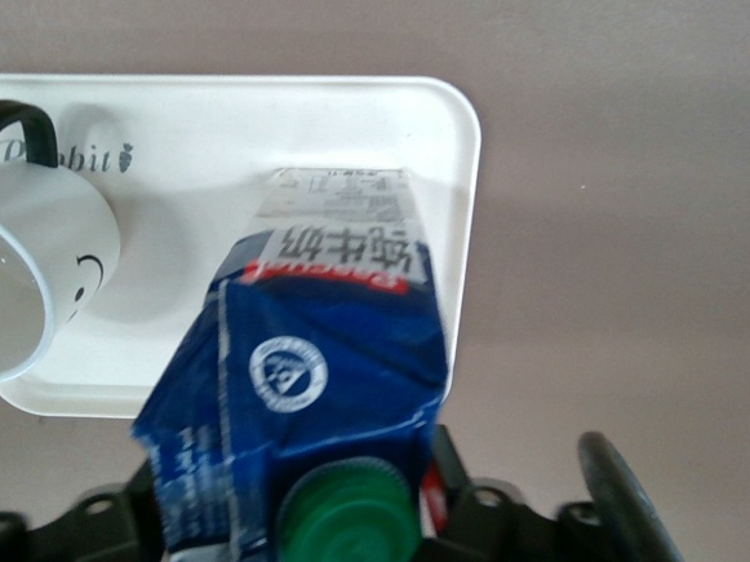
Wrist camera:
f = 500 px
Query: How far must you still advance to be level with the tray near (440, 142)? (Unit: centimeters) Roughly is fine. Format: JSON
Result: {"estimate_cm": 12}
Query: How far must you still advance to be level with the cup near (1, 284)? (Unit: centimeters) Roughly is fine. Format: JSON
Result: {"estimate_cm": 13}
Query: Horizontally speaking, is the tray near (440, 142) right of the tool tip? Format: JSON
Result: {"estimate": true}
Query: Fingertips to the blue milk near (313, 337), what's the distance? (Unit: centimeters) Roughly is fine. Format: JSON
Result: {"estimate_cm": 7}
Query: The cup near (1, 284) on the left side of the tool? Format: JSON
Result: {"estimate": true}
